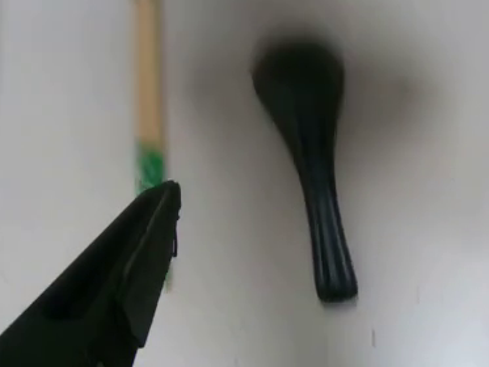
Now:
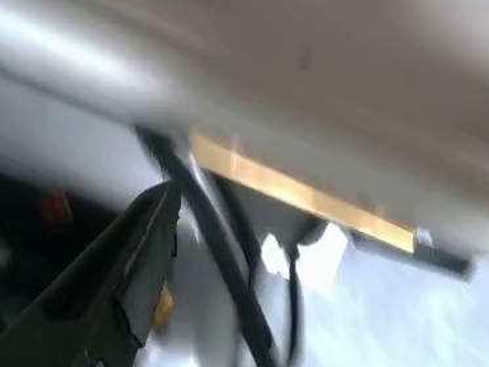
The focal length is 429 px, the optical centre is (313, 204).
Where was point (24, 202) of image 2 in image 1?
out of view
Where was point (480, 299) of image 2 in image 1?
out of view
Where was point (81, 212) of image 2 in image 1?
out of view
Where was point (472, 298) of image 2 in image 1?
out of view
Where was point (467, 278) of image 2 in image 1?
out of view
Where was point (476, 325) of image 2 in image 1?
out of view
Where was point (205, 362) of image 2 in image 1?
out of view
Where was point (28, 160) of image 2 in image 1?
out of view
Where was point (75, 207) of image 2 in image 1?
out of view
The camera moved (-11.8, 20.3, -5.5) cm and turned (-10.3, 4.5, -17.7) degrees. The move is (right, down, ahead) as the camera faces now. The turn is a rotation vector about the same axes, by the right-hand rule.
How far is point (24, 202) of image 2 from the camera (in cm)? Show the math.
Same point in image 1: out of view, so can't triangulate
Depth by eye: about 45.7 cm
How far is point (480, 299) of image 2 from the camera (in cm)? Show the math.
Same point in image 1: out of view, so can't triangulate
Depth by eye: about 73.4 cm
